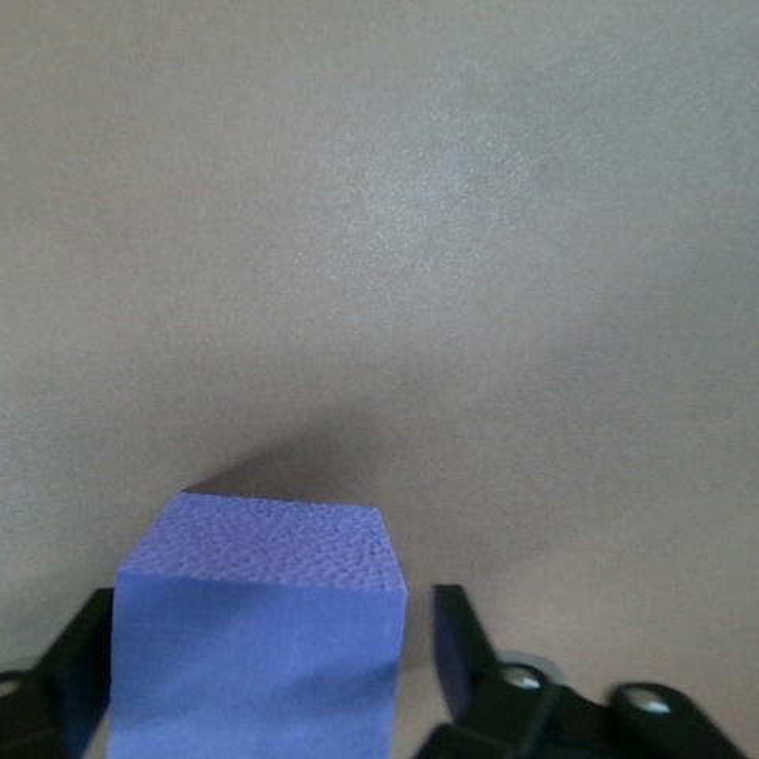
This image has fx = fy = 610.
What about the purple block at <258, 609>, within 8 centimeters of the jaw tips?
Yes
